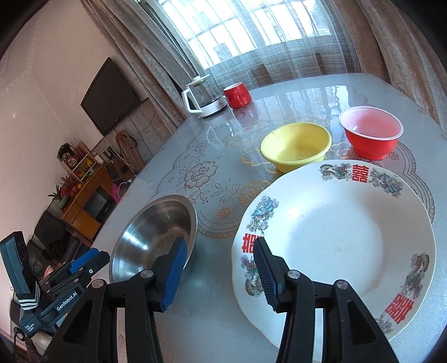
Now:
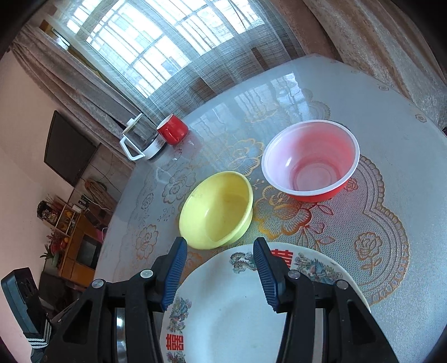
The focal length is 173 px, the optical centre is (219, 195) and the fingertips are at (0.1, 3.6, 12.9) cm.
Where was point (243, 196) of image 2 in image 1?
[315, 145]
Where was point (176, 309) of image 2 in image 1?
[261, 207]
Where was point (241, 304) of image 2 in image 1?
[322, 212]
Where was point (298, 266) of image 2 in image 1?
[372, 177]
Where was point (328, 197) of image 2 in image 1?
[379, 158]
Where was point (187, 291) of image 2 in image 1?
[274, 192]
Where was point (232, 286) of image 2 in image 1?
[317, 192]
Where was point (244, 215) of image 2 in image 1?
[322, 151]
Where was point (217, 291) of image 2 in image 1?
[304, 194]
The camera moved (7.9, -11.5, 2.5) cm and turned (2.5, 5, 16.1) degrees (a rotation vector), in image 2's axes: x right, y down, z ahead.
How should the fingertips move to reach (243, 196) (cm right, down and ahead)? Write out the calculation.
Match in image 1: (315, 145)
Lens distortion: too large to triangulate
Estimated depth ≈ 24.0 cm
Right of the camera = (x - centre x) × depth / focal length = (243 - 219) × 24.0 / 173 = 3.3 cm
Down from the camera = (y - centre y) × depth / focal length = (196 - 195) × 24.0 / 173 = 0.1 cm
From the fingertips = (right, down, depth) - fingertips = (3.3, 0.1, 24.0) - (0.1, 3.6, 12.9) = (3.2, -3.5, 11.1) cm
Between the fingers? no
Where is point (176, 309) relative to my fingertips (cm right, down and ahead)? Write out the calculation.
Match in image 1: (261, 207)
Lens distortion: too large to triangulate
Estimated depth ≈ 15.6 cm
Right of the camera ≈ -4.7 cm
Down from the camera ≈ 12.6 cm
From the fingertips = (right, down, depth) - fingertips = (-4.7, 12.6, 15.6) - (0.1, 3.6, 12.9) = (-4.8, 9.0, 2.7) cm
Between the fingers? no
